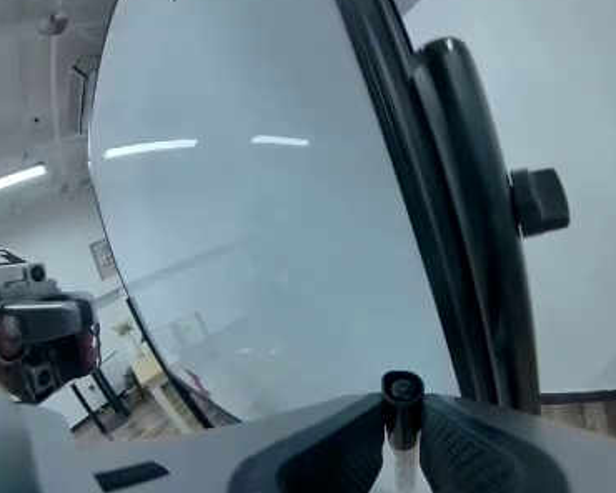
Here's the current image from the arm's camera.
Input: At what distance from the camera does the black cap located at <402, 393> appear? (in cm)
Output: Around 9.1 centimetres
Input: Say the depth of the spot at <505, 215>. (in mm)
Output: Around 62 millimetres
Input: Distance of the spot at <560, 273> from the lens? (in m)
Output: Around 0.590 metres
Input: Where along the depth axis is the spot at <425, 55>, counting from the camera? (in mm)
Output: Around 64 millimetres
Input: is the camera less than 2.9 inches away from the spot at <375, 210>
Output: No
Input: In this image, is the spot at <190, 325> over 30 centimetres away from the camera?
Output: Yes
